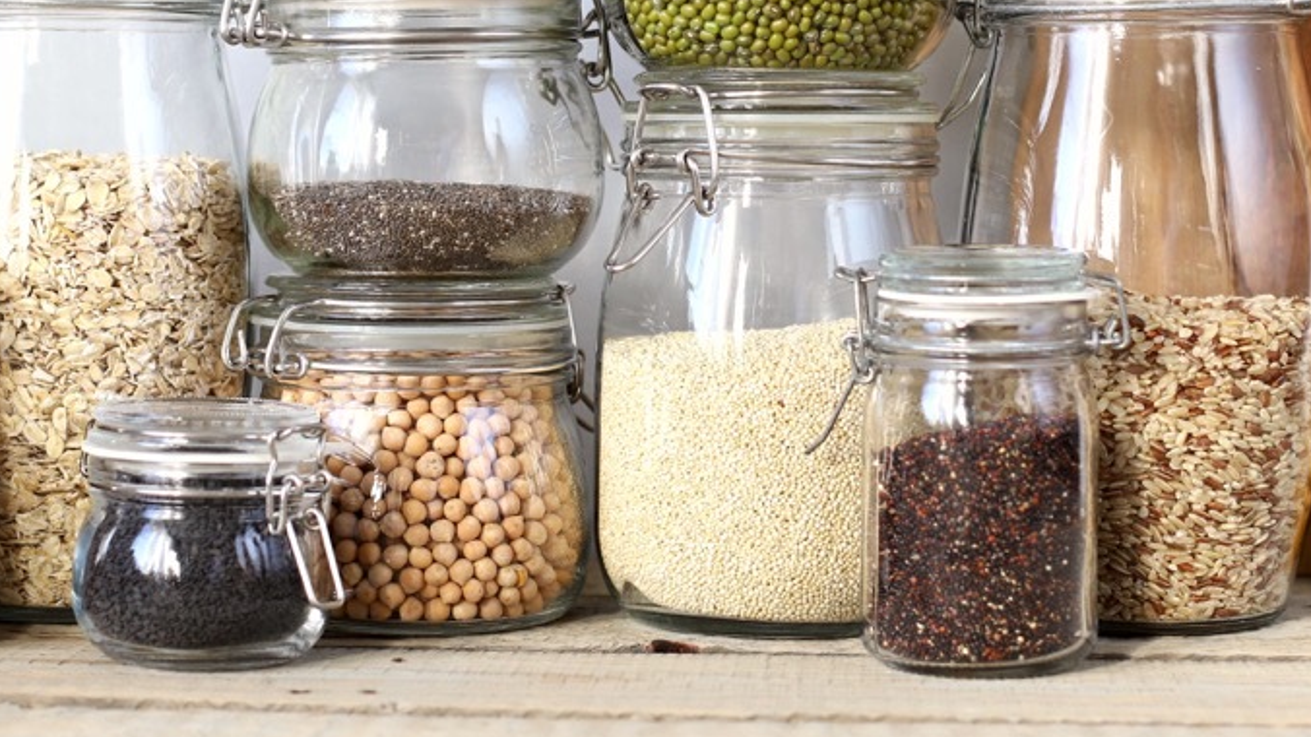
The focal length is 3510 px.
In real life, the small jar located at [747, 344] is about 17.3 centimetres long.
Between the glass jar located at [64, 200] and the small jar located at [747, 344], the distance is 22.0 centimetres.
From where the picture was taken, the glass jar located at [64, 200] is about 110.4 centimetres away.
